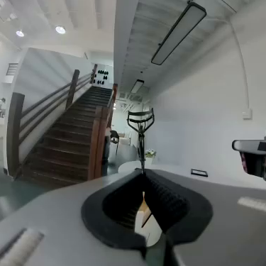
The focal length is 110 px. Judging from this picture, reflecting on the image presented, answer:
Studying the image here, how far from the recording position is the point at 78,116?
285.3cm

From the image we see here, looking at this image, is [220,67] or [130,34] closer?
[220,67]

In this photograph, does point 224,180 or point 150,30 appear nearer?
point 224,180

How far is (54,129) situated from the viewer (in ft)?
7.46

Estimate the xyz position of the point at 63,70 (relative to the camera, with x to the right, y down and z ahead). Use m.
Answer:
(-1.893, -1.585, 2.321)

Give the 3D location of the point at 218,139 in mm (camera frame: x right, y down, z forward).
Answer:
(943, 97, 979)

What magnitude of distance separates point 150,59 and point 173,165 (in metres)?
2.19

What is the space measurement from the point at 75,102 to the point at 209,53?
152.83 inches

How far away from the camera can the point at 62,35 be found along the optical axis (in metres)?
3.77

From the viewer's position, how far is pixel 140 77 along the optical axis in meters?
3.01

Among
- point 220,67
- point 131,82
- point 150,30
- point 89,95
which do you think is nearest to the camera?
point 220,67

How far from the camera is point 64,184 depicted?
1494mm

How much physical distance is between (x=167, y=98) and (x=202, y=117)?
1.28m

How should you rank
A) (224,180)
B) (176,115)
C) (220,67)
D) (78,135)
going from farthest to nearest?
(78,135)
(176,115)
(220,67)
(224,180)

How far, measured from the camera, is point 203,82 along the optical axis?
1.21 metres

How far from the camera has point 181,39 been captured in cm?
93.7

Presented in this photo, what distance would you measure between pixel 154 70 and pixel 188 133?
6.213 ft

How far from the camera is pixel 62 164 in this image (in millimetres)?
1691

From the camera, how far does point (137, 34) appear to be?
53.04 inches

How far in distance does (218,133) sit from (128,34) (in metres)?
1.91

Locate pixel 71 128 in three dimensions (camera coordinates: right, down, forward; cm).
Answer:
(-151.4, -9.3, 248.1)

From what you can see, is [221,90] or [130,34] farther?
[130,34]

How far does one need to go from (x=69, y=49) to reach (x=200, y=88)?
6667mm
